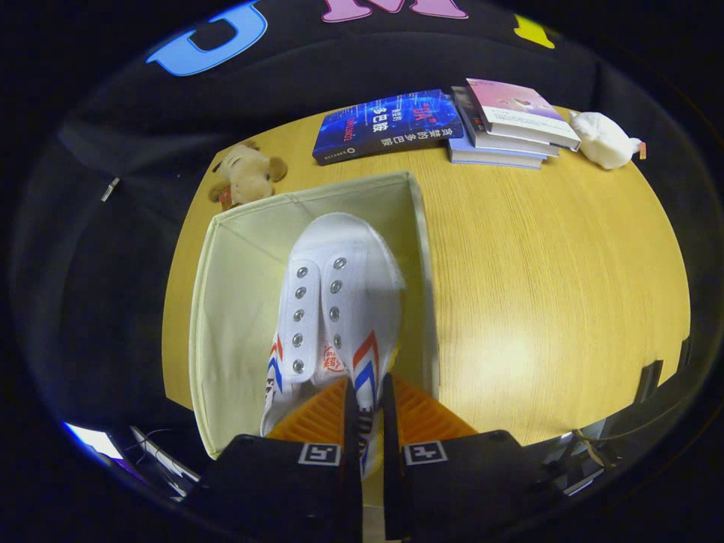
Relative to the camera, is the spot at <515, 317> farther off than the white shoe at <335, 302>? Yep.
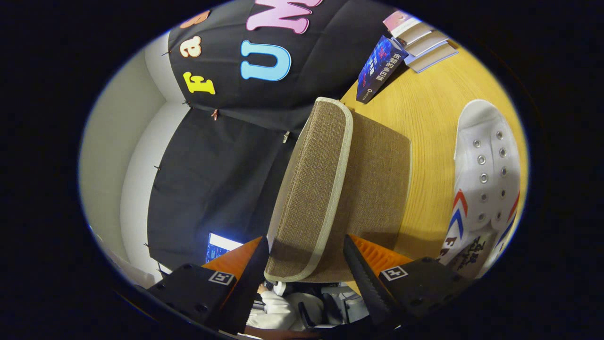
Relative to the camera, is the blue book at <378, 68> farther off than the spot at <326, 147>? Yep.
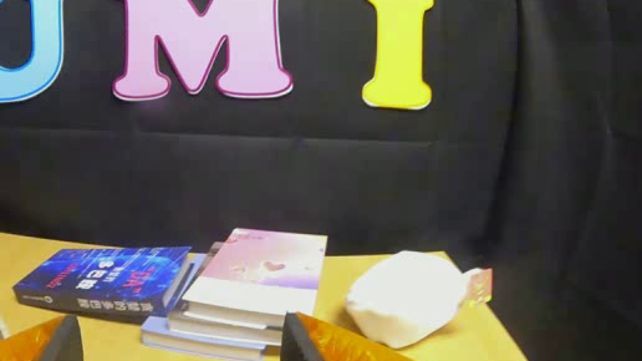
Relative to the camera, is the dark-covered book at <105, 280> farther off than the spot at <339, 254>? Nope.
